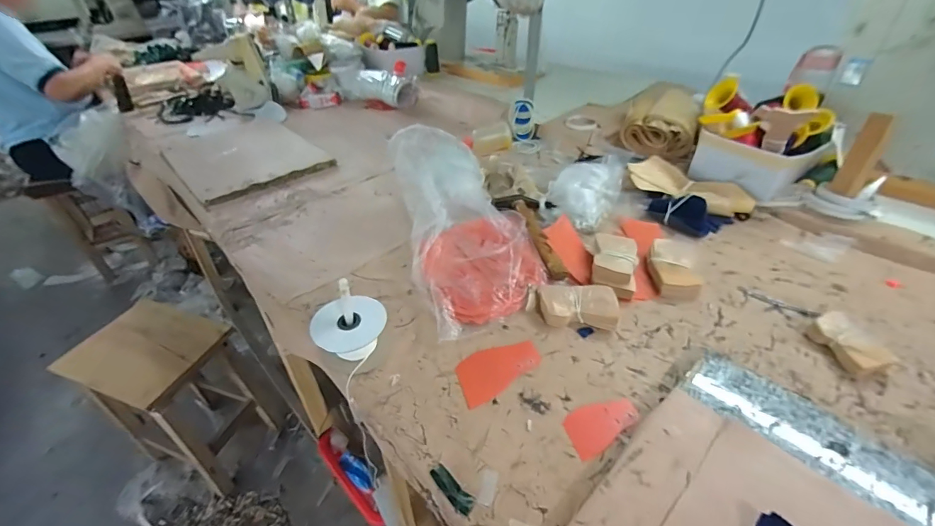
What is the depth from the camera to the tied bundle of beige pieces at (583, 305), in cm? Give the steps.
Edges: (538, 305), (619, 306)
Actual size parallel to the image plane ≈ 11.6 cm
Apparent size = √((619 − 538)² + (306 − 305)²) = 81 px
Focal length ≈ 410 px
Distance from the camera = focal length × actual size ÷ apparent size = 410 × 11.6 ÷ 81 = 58.7 cm
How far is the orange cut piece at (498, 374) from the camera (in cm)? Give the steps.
Edges: (460, 385), (539, 352)
Actual size parallel to the image plane ≈ 11.0 cm
Apparent size = √((539 − 460)² + (385 − 352)²) = 86 px
Distance from the camera = focal length × actual size ÷ apparent size = 410 × 11.0 ÷ 86 = 52.4 cm
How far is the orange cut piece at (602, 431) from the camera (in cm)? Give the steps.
Edges: (570, 441), (634, 406)
Actual size parallel to the image plane ≈ 8.1 cm
Apparent size = √((634 − 570)² + (441 − 406)²) = 73 px
Distance from the camera = focal length × actual size ÷ apparent size = 410 × 8.1 ÷ 73 = 45.5 cm
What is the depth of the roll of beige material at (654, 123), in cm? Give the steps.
Edges: (621, 124), (698, 124)
Actual size parallel to the image plane ≈ 18.3 cm
Apparent size = 698 − 621 = 77 px
Distance from the camera = focal length × actual size ÷ apparent size = 410 × 18.3 ÷ 77 = 97.4 cm
